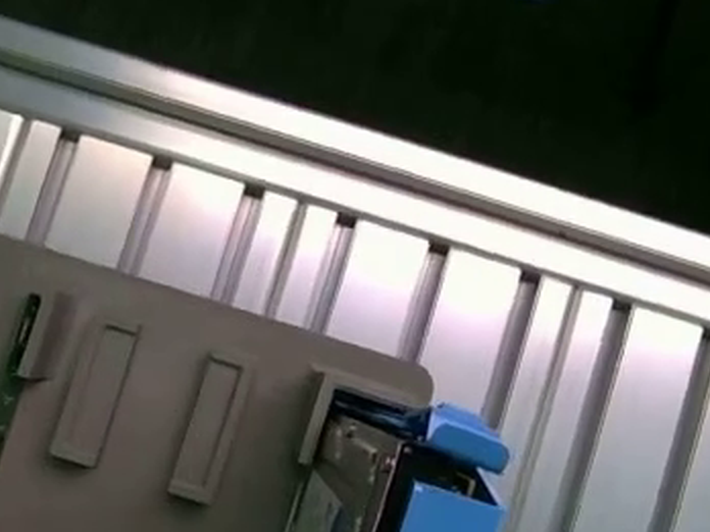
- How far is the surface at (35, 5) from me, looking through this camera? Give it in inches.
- Roughly 45.6 inches from the viewpoint.
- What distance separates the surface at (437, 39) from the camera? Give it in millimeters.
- Estimated at 1229 millimeters.
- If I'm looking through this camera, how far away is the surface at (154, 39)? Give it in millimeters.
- About 1173 millimeters.
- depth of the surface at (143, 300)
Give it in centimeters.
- Approximately 31.2 centimeters.
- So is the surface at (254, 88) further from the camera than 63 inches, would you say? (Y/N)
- N
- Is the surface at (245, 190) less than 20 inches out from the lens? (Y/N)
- Y
